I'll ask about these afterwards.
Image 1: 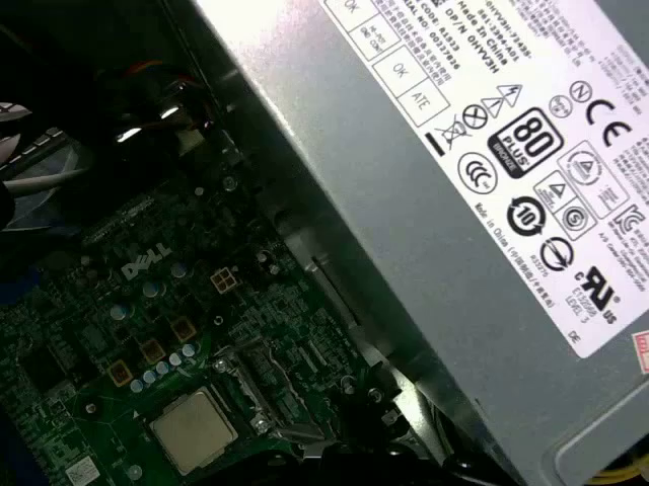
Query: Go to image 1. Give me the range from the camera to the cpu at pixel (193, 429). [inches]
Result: 7.6 in
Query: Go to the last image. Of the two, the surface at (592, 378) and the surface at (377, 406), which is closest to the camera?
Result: the surface at (592, 378)
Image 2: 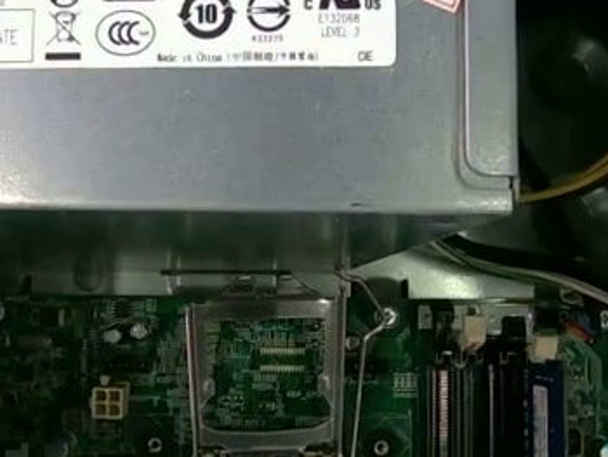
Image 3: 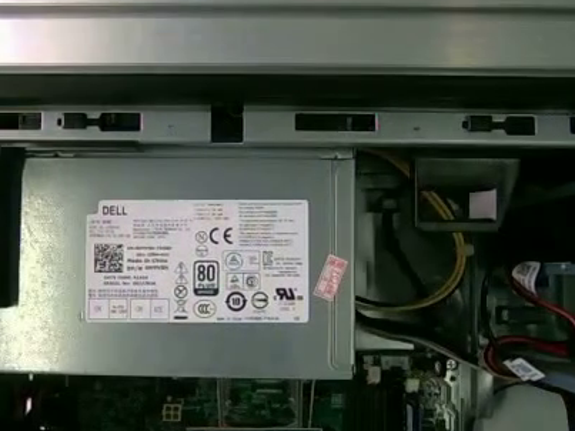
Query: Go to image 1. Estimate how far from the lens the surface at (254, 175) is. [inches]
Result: 8.3 in
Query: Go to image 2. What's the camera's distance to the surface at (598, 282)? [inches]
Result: 9.3 in
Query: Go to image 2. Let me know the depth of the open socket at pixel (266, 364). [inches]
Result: 9.0 in
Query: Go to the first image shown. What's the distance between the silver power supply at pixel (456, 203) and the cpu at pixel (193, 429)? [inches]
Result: 7.1 in
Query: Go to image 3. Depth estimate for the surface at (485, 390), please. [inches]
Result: 13.7 in
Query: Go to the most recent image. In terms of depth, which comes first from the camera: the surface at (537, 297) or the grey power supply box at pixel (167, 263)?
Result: the grey power supply box at pixel (167, 263)
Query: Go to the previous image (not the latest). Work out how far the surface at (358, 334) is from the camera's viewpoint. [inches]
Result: 9.0 in
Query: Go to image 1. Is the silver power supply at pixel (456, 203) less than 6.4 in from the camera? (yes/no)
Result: yes
